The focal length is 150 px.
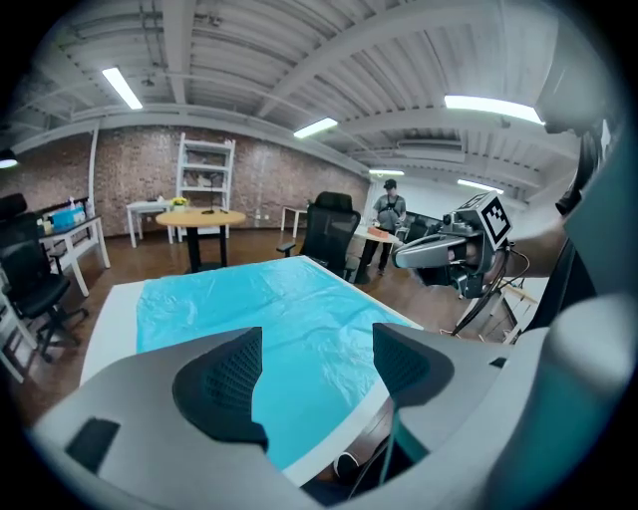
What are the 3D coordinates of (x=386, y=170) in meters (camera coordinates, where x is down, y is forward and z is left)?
(-2.700, 4.415, -2.361)

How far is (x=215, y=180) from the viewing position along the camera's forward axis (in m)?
2.846

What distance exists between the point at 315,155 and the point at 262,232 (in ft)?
9.122

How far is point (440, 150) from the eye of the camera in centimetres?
215.2

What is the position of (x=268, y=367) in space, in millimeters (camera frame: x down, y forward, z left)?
(217, 234, 88)

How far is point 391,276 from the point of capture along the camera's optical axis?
2.575 meters

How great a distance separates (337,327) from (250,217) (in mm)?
3953

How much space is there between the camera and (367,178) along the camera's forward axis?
19.268 feet

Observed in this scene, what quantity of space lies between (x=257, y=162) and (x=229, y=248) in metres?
2.304

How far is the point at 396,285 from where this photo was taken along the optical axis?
2278mm

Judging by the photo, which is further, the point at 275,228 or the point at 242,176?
the point at 275,228

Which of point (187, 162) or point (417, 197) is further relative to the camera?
point (417, 197)

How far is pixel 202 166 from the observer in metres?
2.178

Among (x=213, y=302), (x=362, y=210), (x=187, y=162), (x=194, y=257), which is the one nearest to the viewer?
(x=213, y=302)

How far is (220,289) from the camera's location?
1.334 feet

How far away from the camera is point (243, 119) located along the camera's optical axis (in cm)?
238.8

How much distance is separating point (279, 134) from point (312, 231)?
3.356m
